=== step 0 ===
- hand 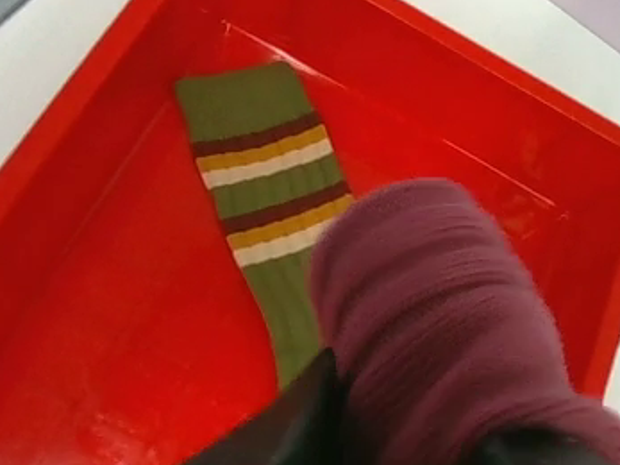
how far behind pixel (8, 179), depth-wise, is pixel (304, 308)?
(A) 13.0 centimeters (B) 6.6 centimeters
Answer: B
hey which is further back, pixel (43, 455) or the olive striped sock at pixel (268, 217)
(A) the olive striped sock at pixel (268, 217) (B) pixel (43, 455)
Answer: A
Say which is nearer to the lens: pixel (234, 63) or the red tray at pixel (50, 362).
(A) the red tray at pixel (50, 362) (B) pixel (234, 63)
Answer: A
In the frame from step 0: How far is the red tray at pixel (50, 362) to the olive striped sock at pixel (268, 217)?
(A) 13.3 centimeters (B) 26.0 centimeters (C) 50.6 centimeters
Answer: A
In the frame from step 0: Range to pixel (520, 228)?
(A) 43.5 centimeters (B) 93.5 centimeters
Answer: A
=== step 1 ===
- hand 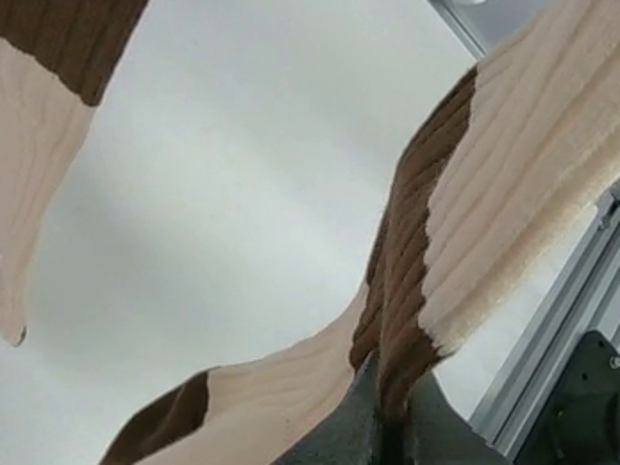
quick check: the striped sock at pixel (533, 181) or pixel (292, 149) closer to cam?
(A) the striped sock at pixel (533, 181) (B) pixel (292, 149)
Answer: A
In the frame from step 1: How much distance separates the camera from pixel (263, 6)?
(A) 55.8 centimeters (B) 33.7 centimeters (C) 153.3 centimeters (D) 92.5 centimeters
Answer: A
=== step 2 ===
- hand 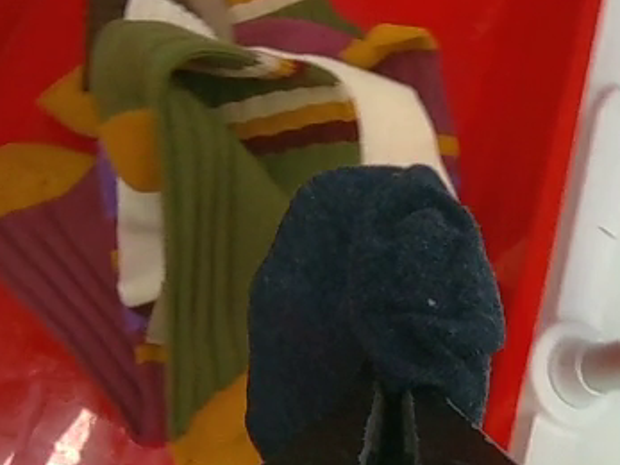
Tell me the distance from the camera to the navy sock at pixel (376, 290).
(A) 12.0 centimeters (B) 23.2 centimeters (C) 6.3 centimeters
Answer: A
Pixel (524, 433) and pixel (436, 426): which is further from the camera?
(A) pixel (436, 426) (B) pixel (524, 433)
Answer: B
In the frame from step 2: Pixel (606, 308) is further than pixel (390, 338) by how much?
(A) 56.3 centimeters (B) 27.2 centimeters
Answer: B
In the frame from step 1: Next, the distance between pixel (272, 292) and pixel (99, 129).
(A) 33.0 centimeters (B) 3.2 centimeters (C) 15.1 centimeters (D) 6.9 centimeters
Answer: C
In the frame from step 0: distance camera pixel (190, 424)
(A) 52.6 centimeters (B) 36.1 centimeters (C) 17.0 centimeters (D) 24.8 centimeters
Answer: B
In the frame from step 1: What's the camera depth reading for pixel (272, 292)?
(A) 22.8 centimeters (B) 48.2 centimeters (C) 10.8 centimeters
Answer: B
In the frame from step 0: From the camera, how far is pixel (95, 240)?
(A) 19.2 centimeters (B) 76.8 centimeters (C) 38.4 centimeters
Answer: C
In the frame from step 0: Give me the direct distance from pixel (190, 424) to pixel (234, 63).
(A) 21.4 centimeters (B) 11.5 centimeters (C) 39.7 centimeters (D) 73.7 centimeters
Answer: A
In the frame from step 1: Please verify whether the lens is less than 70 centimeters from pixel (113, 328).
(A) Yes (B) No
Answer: A
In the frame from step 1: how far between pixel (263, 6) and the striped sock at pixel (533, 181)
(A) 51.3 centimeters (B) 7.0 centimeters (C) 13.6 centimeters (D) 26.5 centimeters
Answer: A
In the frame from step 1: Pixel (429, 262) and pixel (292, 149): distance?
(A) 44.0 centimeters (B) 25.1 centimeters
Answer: A
